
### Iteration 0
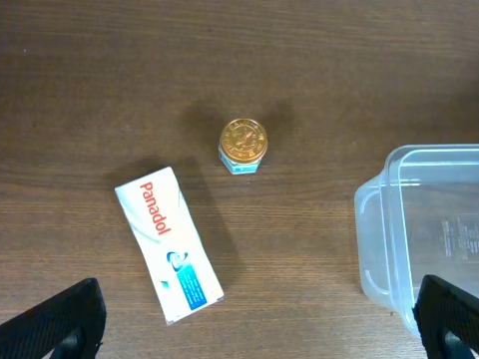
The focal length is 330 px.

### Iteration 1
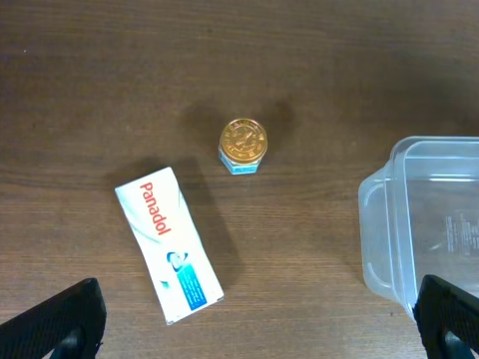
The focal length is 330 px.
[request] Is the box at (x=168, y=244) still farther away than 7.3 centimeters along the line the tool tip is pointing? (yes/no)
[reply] Yes
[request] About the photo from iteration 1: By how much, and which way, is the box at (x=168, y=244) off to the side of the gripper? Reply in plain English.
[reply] 7.8 centimeters to the left, more or less.
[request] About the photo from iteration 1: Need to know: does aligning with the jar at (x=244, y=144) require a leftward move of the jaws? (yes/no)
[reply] Yes
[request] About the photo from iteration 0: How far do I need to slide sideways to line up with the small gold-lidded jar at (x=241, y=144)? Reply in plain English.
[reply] 1.8 centimeters to the left or so.
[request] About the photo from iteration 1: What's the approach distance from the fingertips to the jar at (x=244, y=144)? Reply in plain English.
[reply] 18.6 centimeters.
